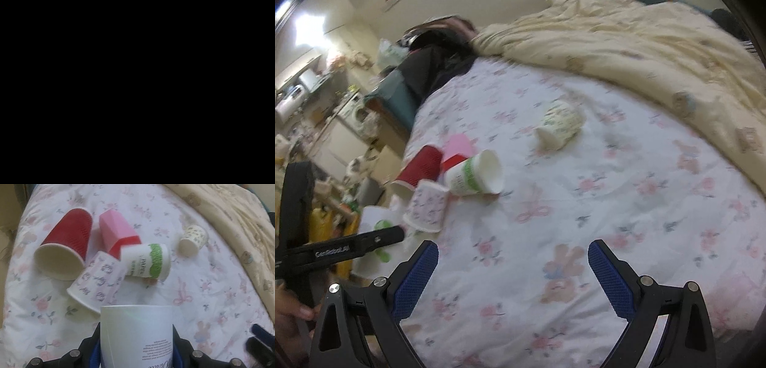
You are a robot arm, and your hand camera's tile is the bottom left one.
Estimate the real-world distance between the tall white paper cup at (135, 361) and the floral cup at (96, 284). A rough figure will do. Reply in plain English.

Straight-line distance, the tall white paper cup at (135, 361) to the floral cup at (96, 284): 120mm.

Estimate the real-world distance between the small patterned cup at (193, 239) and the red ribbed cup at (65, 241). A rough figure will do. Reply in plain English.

Straight-line distance, the small patterned cup at (193, 239) to the red ribbed cup at (65, 241): 274mm.

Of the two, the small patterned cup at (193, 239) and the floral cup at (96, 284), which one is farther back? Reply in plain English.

Between the floral cup at (96, 284) and the small patterned cup at (193, 239), the one that lies farther from the camera is the small patterned cup.

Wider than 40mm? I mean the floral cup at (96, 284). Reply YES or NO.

YES.

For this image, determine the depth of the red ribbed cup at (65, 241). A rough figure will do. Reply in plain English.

The depth at the red ribbed cup at (65, 241) is 164mm.

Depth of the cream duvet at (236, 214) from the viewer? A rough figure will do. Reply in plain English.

The cream duvet at (236, 214) has a depth from the camera of 455mm.

